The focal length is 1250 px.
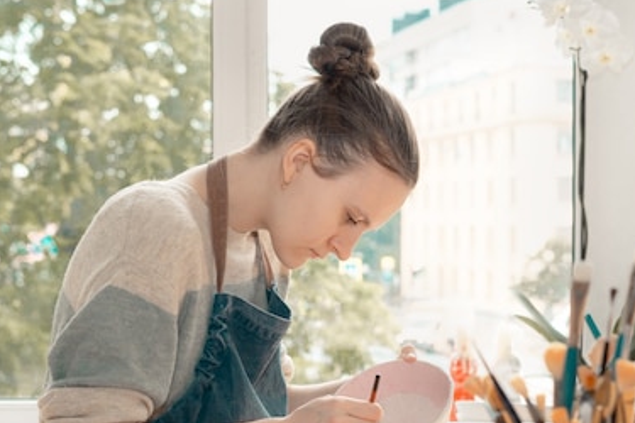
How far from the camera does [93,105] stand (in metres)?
2.82

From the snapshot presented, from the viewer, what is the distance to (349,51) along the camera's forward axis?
65.3 inches

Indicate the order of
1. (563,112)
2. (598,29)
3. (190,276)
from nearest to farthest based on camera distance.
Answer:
1. (190,276)
2. (598,29)
3. (563,112)

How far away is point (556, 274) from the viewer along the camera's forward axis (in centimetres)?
278

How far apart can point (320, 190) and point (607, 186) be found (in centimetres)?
128

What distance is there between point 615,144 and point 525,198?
0.74 feet

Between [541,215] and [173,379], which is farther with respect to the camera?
[541,215]

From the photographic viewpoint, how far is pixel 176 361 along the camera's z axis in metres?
1.54

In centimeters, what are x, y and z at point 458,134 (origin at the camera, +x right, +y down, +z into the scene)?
(31, -17, 280)

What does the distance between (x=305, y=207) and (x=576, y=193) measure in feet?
4.17

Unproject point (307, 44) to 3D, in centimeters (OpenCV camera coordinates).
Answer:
(-2, -38, 284)

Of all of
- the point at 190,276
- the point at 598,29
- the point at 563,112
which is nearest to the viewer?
the point at 190,276

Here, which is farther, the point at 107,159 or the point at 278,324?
the point at 107,159

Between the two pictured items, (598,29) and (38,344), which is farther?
(38,344)

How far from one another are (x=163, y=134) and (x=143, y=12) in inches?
10.9

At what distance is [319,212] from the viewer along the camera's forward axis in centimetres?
164

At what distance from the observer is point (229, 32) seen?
279 cm

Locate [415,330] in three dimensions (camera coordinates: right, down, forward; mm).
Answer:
(220, 267, 2800)

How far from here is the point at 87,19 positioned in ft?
9.27

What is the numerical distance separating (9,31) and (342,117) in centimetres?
143

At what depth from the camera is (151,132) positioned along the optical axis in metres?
2.82

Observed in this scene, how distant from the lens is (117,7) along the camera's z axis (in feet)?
9.28

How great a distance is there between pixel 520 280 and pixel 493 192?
0.67 ft
